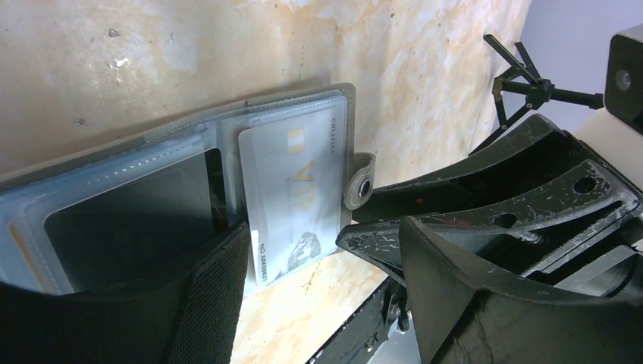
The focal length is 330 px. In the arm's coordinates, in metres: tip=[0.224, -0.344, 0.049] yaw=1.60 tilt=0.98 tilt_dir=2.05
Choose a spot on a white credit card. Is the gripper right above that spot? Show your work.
White credit card: at (293, 148)
Where the gripper would land: (299, 212)
Gap right in the picture ~ -0.001 m
Gap up in the picture ~ 0.034 m
Picture right, in the arm's axes = (cos(yaw), sin(yaw)) = (cos(1.60), sin(1.60)) = (-0.029, 1.000)
Picture up, in the arm's axes = (-sin(yaw), cos(yaw)) = (-1.000, -0.029)
Move = gap right * picture right + gap up * picture up = -0.001 * (-0.029, 1.000) + 0.034 * (-1.000, -0.029) = (-0.034, -0.002) m
Target = tip + move = (0.224, -0.344) + (-0.034, -0.002) = (0.190, -0.346) m
Distance to move = sqrt((-0.034)**2 + (-0.002)**2) = 0.034 m
Lined up (within 0.02 m)? 0.034 >= 0.02, so no
